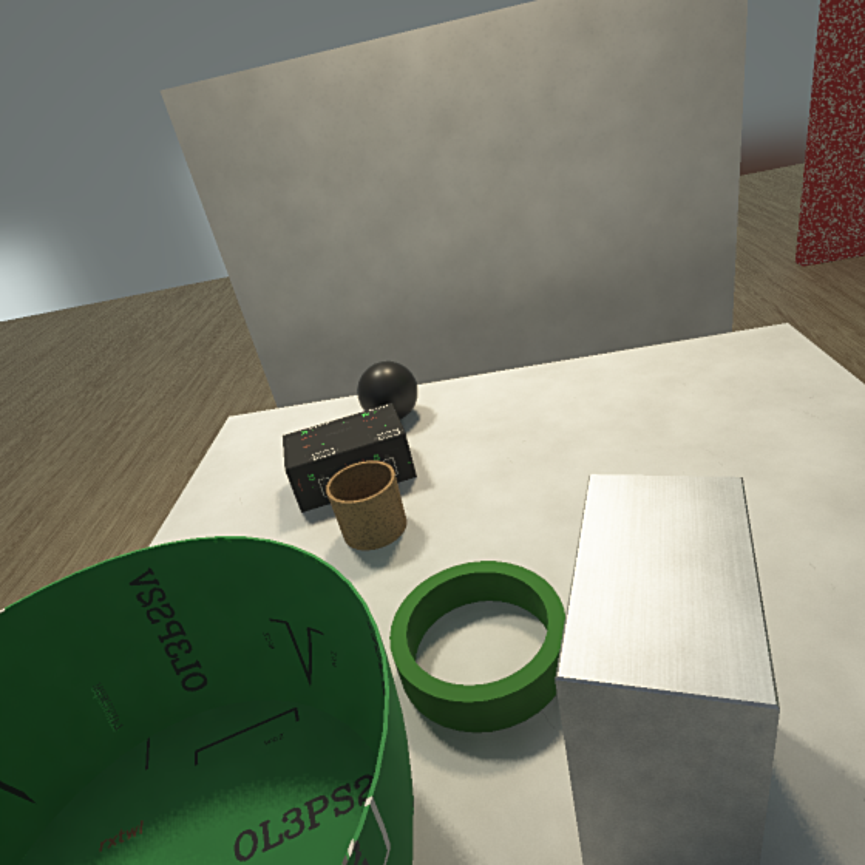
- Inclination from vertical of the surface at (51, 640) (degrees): 3
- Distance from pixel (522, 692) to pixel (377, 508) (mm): 166
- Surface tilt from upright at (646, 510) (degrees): 90
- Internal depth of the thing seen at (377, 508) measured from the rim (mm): 39
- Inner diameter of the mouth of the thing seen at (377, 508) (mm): 45
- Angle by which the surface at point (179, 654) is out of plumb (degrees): 11
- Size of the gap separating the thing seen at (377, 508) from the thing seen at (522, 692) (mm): 72
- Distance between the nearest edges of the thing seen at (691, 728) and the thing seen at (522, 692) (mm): 20
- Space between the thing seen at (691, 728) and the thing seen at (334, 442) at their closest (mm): 230
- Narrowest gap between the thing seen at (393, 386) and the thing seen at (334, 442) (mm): 24
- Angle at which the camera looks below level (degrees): 30
